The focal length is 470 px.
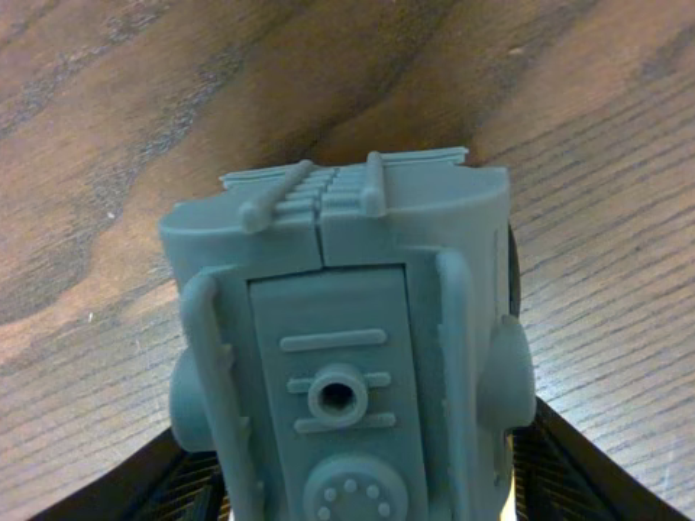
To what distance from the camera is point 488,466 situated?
71 mm

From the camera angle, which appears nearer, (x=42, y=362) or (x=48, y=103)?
(x=48, y=103)

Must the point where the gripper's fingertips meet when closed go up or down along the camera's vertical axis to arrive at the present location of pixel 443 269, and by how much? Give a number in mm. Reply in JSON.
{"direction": "up", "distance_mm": 33}

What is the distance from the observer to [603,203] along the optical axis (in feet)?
0.37

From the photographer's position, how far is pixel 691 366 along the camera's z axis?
124mm

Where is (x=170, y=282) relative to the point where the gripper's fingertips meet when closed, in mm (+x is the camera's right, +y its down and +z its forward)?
(-53, -28, 34)

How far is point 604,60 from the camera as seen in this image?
0.10 m

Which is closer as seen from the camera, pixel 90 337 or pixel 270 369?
pixel 270 369

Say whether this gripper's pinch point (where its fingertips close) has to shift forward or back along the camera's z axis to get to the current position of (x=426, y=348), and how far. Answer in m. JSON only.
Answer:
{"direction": "back", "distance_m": 0.029}

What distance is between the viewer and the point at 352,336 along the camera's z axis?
65 millimetres

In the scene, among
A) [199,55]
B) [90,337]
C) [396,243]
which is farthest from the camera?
[90,337]

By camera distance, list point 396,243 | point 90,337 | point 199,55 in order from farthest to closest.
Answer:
point 90,337 > point 199,55 > point 396,243

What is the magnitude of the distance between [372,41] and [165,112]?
0.171 feet

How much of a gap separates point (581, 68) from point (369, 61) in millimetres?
49

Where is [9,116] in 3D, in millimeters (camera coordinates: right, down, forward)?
(-82, -35, 118)

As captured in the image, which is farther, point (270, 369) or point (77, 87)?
point (77, 87)

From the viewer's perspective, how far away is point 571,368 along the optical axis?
0.13 m

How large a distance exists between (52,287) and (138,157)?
45mm

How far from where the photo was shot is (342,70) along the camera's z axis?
109 mm

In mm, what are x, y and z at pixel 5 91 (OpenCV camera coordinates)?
(-82, -40, 116)

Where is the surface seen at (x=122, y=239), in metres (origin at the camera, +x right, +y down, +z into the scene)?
(-0.059, -0.005, 0.126)

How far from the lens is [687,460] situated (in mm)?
133

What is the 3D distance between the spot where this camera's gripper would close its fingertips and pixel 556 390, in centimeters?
6.4

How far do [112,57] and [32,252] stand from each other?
0.185 feet

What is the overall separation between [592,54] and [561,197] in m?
0.03

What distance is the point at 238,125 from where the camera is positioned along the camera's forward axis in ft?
0.38
